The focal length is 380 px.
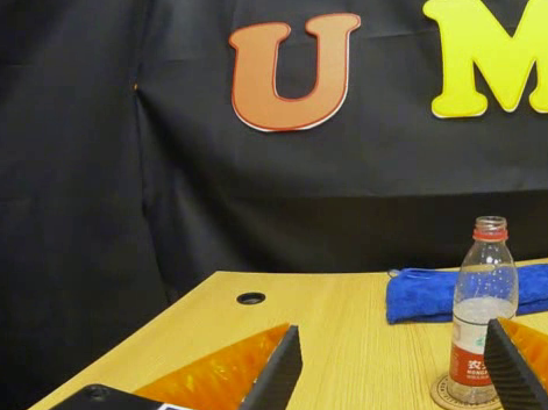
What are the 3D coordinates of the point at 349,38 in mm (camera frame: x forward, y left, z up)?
(650, -129, 368)

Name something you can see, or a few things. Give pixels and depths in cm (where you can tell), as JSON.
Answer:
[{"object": "clear water bottle", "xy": [483, 303]}, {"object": "folded blue cloth", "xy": [540, 287], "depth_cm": 42.4}, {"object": "round coaster", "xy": [454, 404], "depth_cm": 25.9}]

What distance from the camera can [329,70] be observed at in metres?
0.671

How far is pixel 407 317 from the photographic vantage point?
0.452 m

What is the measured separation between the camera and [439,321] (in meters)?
0.433

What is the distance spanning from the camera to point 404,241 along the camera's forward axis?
2.172 ft

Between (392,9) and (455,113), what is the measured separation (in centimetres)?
27.3

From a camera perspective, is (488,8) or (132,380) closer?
(132,380)

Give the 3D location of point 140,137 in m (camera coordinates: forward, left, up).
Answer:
(0.825, 0.323, 0.166)

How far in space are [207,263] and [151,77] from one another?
502mm

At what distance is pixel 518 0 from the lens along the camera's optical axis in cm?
49.8

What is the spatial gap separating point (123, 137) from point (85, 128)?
10.1 cm

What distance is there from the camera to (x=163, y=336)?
1.638ft

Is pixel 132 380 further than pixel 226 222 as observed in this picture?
No

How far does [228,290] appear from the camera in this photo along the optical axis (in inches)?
26.49

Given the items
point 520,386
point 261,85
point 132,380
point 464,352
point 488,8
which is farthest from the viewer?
point 261,85

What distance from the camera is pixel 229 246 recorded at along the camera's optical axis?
82.6cm

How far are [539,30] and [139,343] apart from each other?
903 mm
